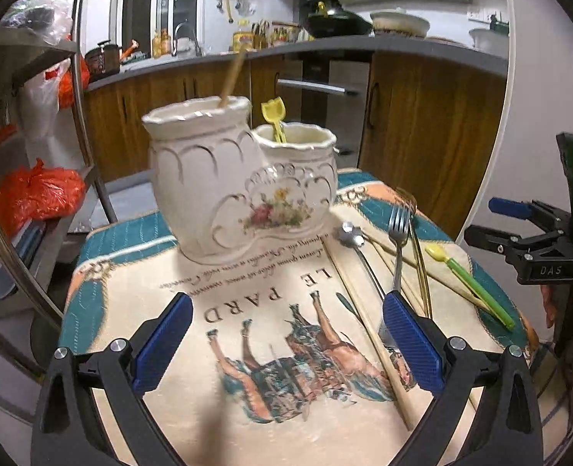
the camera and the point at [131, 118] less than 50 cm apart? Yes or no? no
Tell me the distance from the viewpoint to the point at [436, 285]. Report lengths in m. roughly 0.190 m
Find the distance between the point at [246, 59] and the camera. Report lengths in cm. roughly 120.6 cm
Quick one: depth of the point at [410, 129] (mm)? roughly 505 mm
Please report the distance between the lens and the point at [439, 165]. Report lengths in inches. roughly 18.2 in
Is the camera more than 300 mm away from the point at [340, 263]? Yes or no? no
